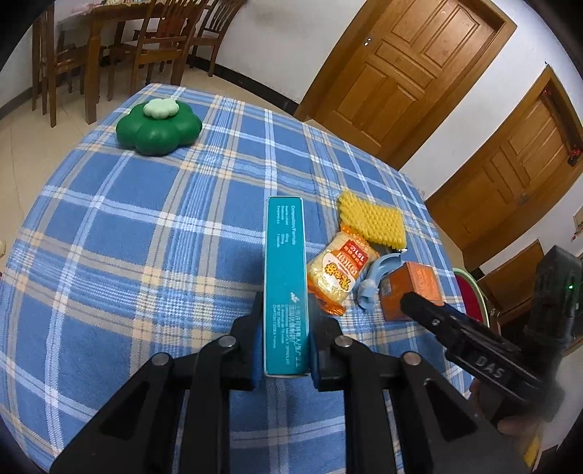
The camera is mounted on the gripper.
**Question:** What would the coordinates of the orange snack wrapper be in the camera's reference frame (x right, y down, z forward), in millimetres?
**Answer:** [35, 24, 168]

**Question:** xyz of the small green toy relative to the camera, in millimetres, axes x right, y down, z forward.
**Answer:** [-125, -111, 169]

